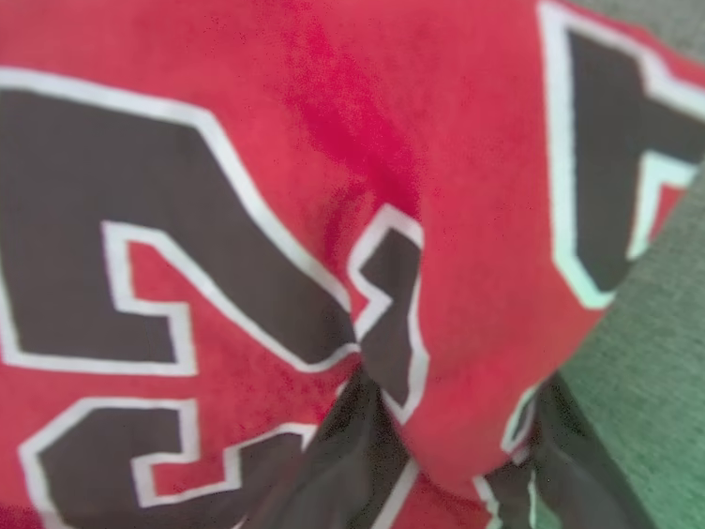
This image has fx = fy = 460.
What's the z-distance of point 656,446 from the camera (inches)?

2.9 in

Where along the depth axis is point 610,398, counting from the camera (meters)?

0.075 m

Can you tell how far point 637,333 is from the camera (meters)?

0.073 m

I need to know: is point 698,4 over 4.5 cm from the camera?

Yes

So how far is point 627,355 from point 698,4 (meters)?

0.058 m

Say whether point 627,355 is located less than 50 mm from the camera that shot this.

No

